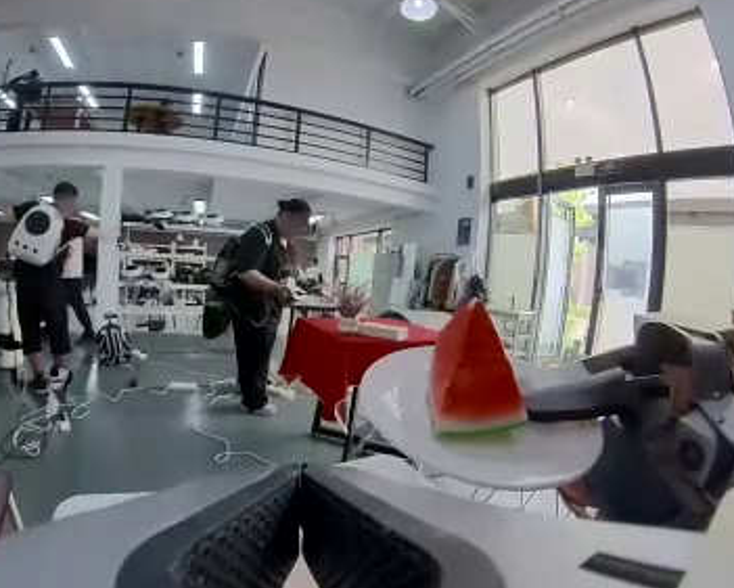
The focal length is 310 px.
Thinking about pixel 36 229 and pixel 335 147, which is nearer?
pixel 36 229

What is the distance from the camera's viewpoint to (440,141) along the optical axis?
5.25 meters

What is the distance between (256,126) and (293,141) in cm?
58.6

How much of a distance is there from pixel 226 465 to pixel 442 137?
219.82 inches

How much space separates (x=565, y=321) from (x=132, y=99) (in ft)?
21.00

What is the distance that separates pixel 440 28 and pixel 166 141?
473.1 centimetres

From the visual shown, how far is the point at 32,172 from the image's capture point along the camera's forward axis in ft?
8.66

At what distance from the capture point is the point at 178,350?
3.02 metres

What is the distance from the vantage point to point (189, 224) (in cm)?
361.2

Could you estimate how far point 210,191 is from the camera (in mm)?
4385

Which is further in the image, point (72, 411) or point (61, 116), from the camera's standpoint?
point (61, 116)

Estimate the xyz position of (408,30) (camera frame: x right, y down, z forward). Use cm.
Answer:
(91.0, -445.6, 469.4)

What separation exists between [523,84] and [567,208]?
1.95 meters

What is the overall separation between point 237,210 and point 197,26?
3.17 meters

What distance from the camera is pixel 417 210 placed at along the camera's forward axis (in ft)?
17.68

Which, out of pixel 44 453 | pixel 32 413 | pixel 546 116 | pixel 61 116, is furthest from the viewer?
pixel 546 116

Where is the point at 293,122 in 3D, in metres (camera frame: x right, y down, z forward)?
(-0.988, -2.554, 4.325)

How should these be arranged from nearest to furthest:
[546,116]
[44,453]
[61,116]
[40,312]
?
[44,453]
[40,312]
[61,116]
[546,116]

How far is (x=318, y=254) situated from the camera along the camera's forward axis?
775.4 centimetres

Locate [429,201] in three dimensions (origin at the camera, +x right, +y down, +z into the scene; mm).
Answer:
(1065, -1521, 5320)

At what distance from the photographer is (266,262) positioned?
1.82 meters

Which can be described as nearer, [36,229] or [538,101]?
[36,229]

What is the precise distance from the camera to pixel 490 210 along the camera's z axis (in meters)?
4.80
